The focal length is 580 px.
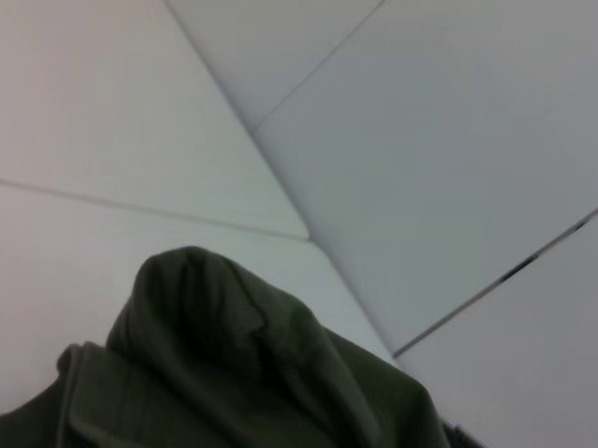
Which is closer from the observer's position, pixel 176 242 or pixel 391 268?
pixel 176 242

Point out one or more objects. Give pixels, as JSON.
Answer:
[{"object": "gathered cloth", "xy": [241, 377]}]

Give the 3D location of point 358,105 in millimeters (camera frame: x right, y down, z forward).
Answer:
(81, -162, 802)

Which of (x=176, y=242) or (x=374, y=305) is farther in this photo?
(x=374, y=305)

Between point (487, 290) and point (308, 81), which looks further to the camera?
point (308, 81)

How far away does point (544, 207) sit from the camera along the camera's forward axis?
68.0cm

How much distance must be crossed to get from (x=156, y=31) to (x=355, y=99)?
1.009 ft

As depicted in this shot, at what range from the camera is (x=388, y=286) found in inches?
29.88

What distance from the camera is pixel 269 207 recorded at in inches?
29.34

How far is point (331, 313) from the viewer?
671 millimetres

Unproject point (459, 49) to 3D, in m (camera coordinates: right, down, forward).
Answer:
(0.200, -0.219, 0.743)

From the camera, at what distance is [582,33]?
677mm

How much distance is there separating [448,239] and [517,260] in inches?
3.26

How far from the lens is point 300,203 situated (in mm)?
830

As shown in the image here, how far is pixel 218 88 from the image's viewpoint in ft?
2.980

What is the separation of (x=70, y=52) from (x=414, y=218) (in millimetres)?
442

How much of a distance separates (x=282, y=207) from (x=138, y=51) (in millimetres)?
270

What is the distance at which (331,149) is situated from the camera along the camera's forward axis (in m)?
0.816
